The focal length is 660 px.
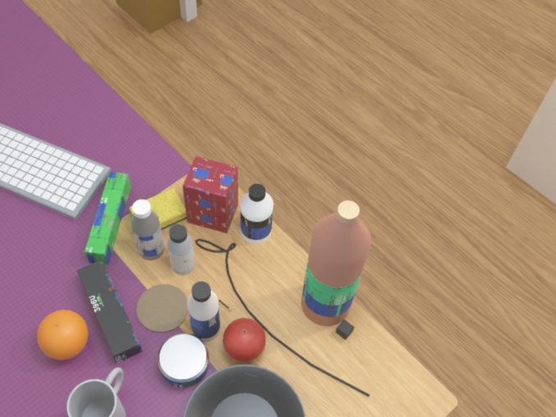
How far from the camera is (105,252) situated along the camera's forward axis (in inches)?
46.50

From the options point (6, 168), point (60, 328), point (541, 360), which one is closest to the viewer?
point (60, 328)

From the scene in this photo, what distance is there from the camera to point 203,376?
1.100m

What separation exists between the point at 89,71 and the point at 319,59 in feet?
4.997

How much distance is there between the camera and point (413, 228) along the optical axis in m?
2.396

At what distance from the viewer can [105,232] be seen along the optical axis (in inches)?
47.13

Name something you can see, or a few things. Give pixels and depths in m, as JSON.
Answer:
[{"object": "block", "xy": [344, 329], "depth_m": 1.140}, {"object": "box", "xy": [211, 194], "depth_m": 1.157}, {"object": "bottle", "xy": [256, 214], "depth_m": 1.167}]

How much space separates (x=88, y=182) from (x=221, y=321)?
0.391m

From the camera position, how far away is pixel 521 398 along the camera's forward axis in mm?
2081

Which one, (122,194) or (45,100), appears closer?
(122,194)

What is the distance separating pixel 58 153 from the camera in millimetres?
1323

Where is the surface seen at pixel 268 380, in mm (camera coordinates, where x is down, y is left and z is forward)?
(283, 16, 1092)

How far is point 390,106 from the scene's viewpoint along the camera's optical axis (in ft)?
8.878

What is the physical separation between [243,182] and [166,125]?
16.15 inches

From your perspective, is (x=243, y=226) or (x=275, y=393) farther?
(x=243, y=226)

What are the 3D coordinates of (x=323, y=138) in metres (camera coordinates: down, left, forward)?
(-0.273, -0.179, 2.602)

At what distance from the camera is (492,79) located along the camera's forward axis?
2810mm

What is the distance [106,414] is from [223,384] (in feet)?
0.641
